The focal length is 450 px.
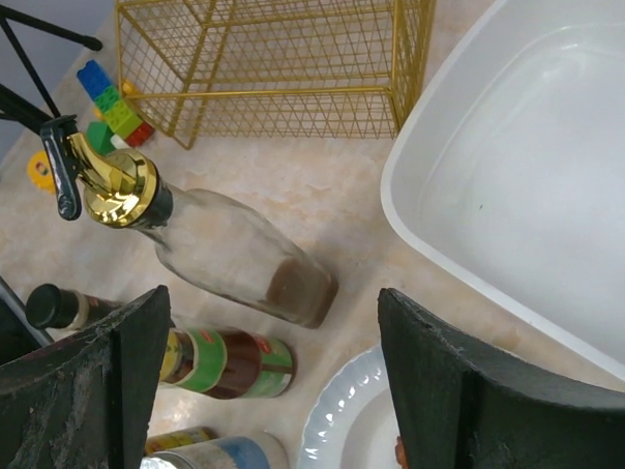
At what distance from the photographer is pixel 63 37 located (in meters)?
0.580

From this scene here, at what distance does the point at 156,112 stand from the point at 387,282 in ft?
1.122

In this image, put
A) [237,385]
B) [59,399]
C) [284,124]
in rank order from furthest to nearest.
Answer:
[284,124]
[237,385]
[59,399]

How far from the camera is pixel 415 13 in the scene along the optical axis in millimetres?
443

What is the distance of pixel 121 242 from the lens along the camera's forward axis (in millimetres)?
510

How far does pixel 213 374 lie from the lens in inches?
11.16

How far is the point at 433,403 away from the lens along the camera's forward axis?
9.9cm

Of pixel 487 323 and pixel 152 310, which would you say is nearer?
pixel 152 310

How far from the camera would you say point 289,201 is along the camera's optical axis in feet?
1.503

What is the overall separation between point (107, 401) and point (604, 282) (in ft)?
1.210

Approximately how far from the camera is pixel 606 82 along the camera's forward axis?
39.5 cm

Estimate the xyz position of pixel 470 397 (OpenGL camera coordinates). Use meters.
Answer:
(0.028, -0.029, -0.080)

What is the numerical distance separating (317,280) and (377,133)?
0.582ft

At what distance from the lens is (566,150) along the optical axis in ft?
1.272

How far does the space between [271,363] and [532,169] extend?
27.3 cm

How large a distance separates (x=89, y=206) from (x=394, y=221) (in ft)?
0.702

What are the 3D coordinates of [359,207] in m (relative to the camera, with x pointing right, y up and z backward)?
(0.044, 0.026, -0.433)

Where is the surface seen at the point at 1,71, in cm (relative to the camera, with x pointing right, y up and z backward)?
(-45.1, 23.6, -61.7)

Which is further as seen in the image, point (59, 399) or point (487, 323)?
point (487, 323)

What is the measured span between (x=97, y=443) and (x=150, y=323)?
40 mm

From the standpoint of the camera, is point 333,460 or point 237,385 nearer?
point 237,385

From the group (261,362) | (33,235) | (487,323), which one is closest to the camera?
(261,362)

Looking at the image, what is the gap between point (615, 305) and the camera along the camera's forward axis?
0.343 m
